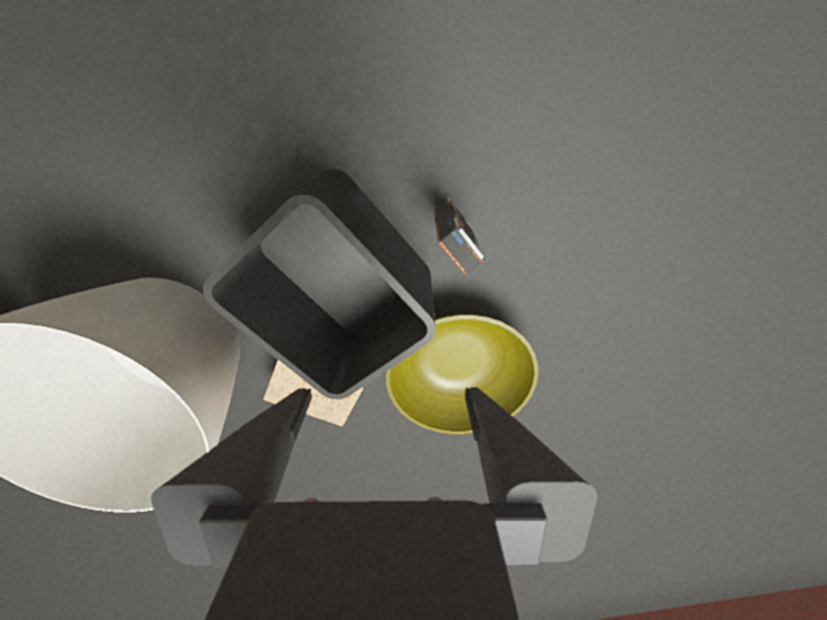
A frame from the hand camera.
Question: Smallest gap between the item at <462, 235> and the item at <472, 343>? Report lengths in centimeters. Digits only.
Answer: 5.2

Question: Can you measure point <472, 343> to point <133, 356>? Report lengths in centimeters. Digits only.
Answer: 25.9

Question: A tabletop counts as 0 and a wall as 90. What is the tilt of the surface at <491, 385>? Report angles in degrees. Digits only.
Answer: 38

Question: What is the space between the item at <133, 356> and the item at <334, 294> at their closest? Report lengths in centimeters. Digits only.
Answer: 4.6

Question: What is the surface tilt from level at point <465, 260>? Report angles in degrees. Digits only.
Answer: 0

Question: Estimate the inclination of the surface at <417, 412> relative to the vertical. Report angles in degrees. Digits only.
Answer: 24

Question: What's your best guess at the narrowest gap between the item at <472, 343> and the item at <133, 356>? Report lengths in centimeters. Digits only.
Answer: 13.0

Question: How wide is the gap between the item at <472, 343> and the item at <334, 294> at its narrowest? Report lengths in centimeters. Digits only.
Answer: 1.1

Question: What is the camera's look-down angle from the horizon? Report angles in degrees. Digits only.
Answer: 60

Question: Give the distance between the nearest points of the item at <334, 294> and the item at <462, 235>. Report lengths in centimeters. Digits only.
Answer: 3.3

